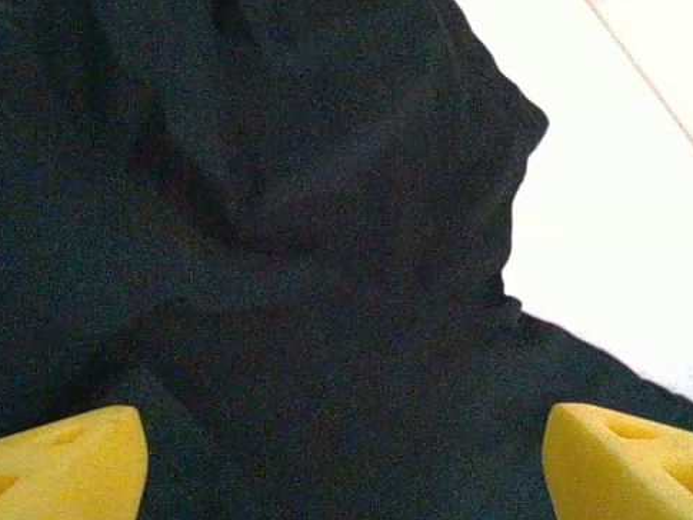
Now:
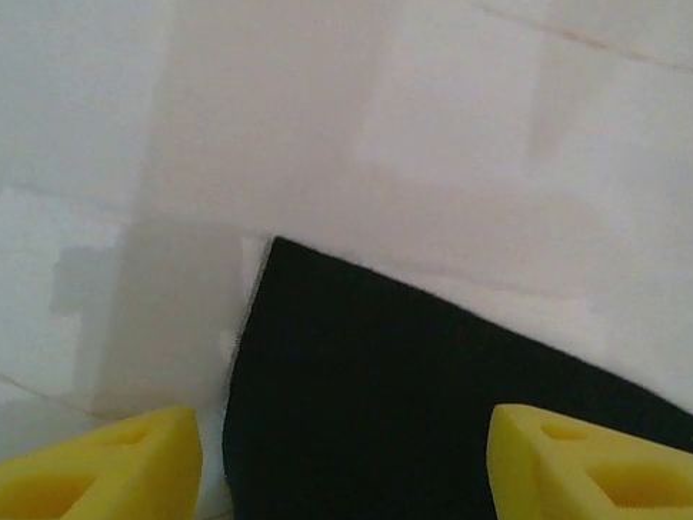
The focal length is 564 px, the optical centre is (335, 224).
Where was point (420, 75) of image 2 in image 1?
out of view
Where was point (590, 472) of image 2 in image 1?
on the gripper
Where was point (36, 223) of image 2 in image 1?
out of view
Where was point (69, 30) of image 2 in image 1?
out of view
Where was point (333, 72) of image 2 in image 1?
out of view
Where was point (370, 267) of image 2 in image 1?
out of view
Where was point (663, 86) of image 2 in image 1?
out of view
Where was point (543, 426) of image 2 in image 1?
on the gripper
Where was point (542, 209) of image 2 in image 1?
out of view
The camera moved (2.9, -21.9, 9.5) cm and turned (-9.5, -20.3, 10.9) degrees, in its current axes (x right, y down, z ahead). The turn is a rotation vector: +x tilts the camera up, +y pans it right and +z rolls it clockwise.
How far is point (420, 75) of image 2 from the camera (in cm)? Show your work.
In image 1: out of view, so can't triangulate
Estimated depth ≈ 11.3 cm
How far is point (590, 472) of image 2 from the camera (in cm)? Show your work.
In image 1: it moves with the camera, so can't triangulate
Estimated depth ≈ 6.9 cm
